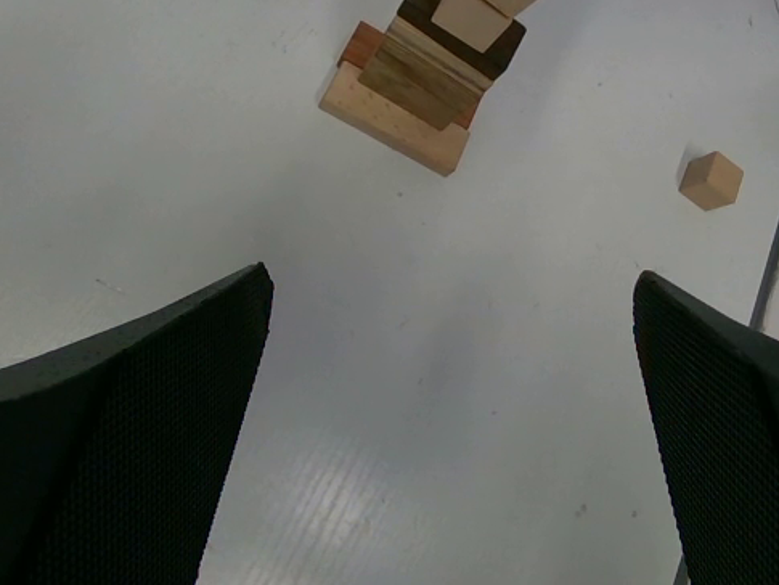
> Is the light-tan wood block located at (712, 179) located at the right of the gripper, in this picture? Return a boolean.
true
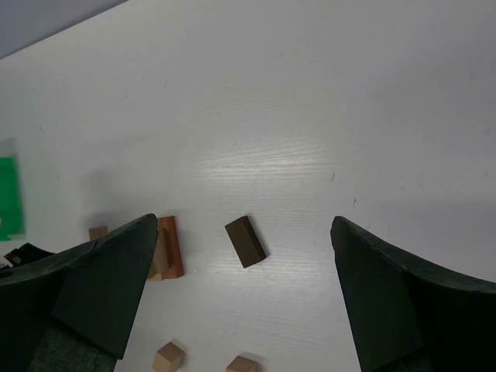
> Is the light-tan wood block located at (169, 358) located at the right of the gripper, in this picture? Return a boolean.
false
